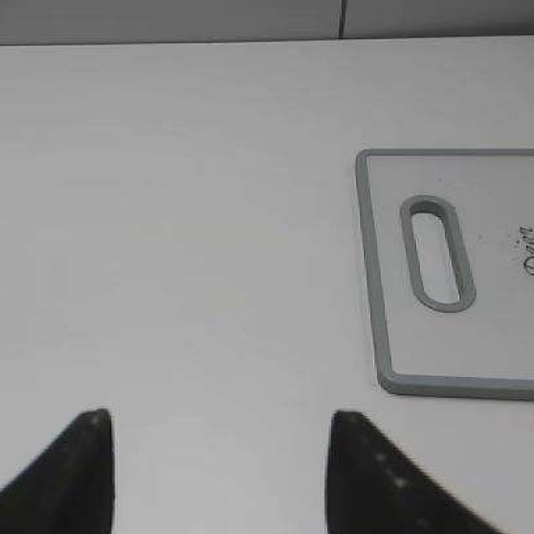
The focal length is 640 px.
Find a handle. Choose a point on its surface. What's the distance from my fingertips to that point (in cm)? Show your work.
Where the fingertips would meet: at (220, 461), depth ≈ 12.0 cm
Handle: at (435, 206), depth ≈ 48.2 cm
Forward = object depth − fingertip depth = 48.2 − 12.0 = 36.2 cm
Right of the fingertips ≈ 16.7 cm
Down from the fingertips ≈ -9.3 cm
Total distance = √(forward² + right² + down²) = √(36.2² + 16.7² + (-9.3)²) = 40.9 cm
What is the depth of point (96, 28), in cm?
68.0
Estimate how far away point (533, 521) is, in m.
0.333
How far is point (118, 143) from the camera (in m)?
0.566
